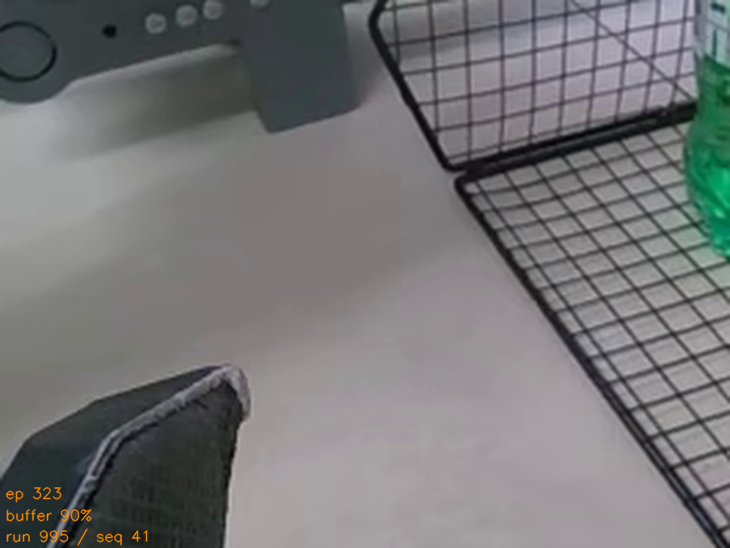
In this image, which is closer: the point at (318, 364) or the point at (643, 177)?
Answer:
point at (318, 364)
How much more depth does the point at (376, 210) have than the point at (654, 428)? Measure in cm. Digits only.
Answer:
10.2
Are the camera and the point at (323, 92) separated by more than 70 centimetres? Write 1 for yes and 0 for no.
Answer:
0
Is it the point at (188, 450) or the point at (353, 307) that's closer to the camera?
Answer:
point at (188, 450)
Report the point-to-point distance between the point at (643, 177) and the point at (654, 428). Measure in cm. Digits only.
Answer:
13.0
